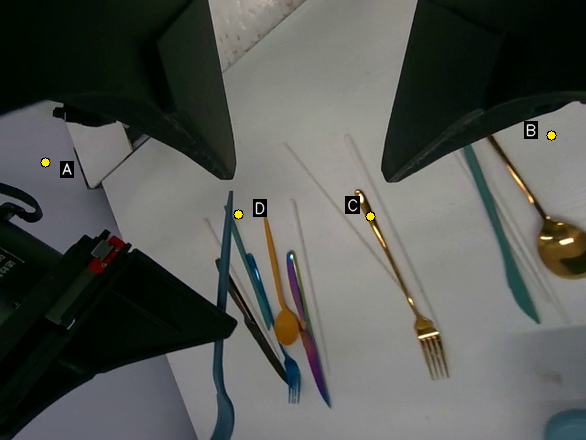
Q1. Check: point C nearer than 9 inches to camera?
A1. No.

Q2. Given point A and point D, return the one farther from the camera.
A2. Point A is the farther one.

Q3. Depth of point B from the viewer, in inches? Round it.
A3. Somewhere near 11 inches.

